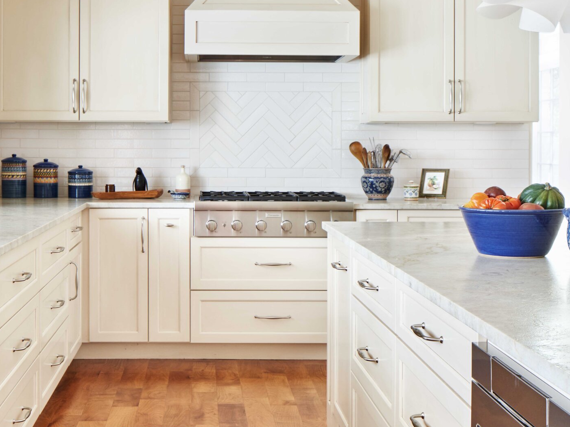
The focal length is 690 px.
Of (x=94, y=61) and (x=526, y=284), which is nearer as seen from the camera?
(x=526, y=284)

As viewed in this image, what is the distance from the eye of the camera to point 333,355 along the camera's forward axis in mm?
2920

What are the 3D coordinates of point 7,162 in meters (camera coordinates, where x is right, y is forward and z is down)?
(-1.70, 4.05, -0.31)

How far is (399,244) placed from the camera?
7.32ft

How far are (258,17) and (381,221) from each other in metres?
1.44

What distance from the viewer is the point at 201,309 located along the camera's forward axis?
391cm

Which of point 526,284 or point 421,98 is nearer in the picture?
point 526,284

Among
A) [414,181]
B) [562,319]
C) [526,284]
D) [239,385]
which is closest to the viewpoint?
[562,319]

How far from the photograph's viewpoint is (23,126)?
4.23 meters

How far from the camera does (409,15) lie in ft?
13.5

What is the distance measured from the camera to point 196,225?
151 inches

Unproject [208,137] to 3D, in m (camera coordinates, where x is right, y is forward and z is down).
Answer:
(-0.49, 4.37, -0.49)

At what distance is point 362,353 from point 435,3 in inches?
102

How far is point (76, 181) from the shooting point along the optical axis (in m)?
4.12

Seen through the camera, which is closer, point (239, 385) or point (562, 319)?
point (562, 319)

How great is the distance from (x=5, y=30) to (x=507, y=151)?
3.26m

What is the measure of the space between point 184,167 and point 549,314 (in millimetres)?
3230

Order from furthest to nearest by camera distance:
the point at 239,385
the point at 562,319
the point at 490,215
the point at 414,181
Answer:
the point at 414,181
the point at 239,385
the point at 490,215
the point at 562,319

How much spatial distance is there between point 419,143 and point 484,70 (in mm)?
615

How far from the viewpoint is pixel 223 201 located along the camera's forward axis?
383 centimetres

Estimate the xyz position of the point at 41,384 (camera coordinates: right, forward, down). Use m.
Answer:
(-1.01, 2.82, 0.71)

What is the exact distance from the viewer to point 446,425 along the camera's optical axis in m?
1.59

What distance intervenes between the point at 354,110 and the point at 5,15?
2.24 meters
